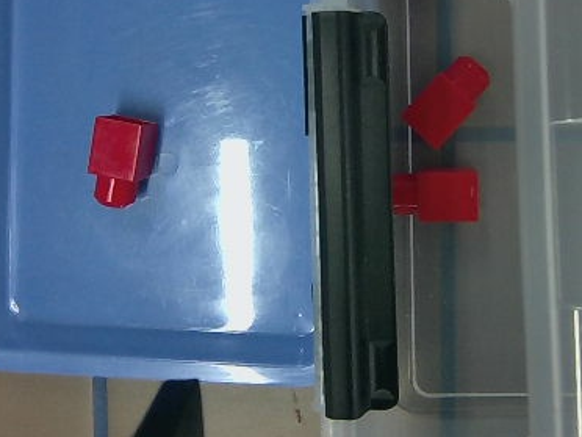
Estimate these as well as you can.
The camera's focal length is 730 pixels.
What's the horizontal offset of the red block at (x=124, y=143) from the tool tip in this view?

left: 0.166 m

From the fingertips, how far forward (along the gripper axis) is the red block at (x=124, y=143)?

0.302 m

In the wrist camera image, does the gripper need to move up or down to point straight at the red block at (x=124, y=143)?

up

